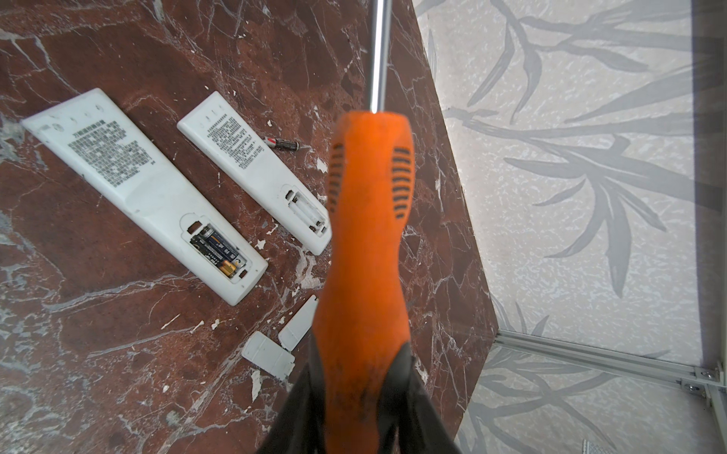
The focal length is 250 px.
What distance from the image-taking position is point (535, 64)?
47.0 centimetres

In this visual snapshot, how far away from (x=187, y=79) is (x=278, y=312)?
9.08 inches

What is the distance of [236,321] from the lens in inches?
9.90

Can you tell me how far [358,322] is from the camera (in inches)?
2.53

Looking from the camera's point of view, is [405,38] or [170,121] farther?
[405,38]

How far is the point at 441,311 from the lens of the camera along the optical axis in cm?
51.1

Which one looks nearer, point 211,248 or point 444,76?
point 211,248

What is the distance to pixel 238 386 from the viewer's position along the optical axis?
0.25 meters

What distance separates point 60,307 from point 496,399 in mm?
783

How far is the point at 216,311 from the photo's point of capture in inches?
9.44

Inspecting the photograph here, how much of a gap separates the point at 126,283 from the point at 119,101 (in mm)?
136

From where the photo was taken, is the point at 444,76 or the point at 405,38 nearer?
the point at 405,38

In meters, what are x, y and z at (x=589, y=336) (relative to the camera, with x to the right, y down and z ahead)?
(0.563, 0.240, 0.610)

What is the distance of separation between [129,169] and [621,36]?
659mm

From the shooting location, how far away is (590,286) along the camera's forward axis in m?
0.56

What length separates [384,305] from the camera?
0.07 meters

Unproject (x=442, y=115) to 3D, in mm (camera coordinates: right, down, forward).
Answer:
(194, -233, 563)
